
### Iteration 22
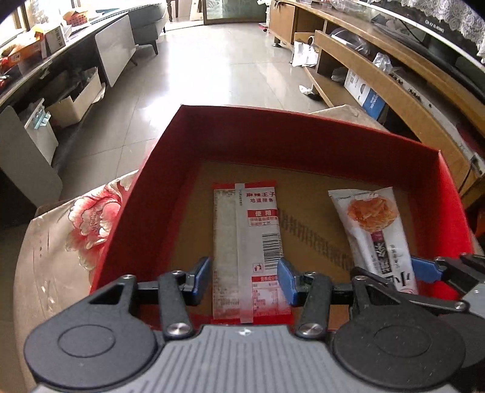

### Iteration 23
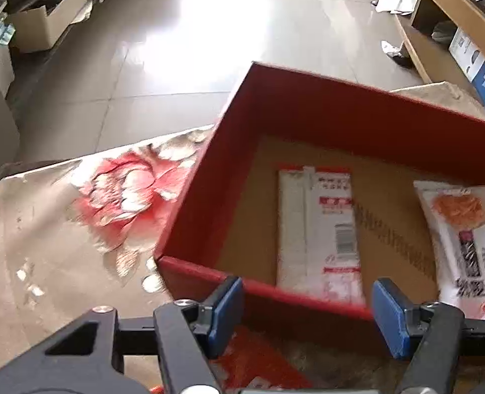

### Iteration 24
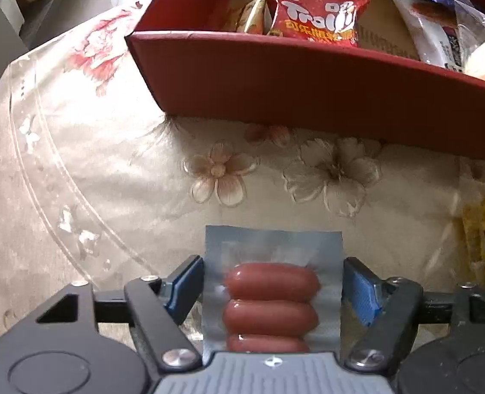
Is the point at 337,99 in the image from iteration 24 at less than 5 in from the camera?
no

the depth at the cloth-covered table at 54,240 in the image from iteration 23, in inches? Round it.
11 in

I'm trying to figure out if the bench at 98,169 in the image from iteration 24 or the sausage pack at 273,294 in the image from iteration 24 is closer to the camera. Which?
the sausage pack

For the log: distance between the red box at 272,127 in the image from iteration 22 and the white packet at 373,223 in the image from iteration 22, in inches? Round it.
5 in

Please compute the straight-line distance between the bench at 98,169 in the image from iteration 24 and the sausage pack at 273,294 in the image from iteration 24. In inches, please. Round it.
5 in

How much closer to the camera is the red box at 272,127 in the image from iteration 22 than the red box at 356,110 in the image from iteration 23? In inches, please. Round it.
4 in

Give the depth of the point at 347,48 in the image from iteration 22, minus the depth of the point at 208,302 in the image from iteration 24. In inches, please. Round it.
13 in

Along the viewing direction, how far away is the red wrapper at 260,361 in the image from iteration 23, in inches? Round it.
8 in

